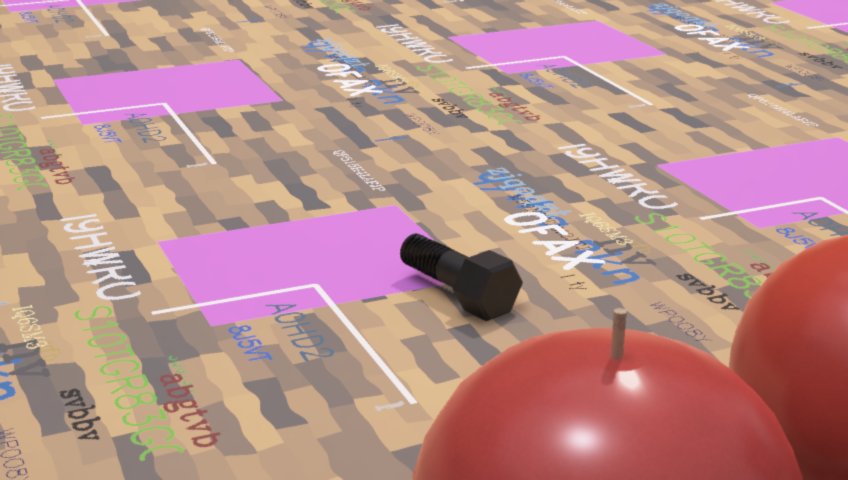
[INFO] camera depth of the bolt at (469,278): 45 centimeters.
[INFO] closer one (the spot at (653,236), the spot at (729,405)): The spot at (729,405).
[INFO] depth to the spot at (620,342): 28 centimeters.
